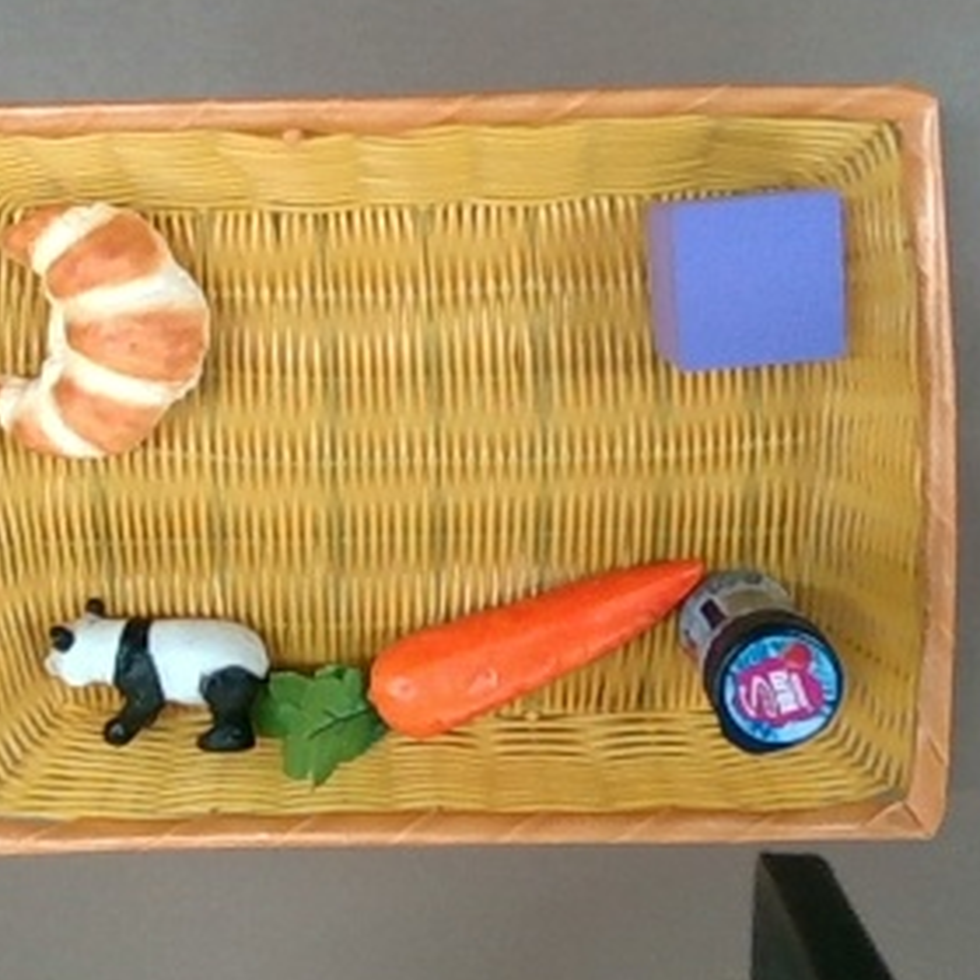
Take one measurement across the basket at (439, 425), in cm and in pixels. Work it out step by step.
Physical span: about 27.8 cm
Edge pixels: (396, 100), (413, 842)
Span in pixels = sqrt((413 - 396)^2 + (842 - 100)^2) = 742 px
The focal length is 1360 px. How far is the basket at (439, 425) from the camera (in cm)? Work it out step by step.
Distance from the camera = focal length * physical span / span in pixels = 1360 * 27.8 / 742 = 51.0 cm
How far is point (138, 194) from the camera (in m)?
0.534
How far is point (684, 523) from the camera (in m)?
0.562
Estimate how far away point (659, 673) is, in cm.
56.9
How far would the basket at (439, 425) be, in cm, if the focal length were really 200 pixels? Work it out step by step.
Distance from the camera = focal length * physical span / span in pixels = 200 * 27.8 / 742 = 7.5 cm
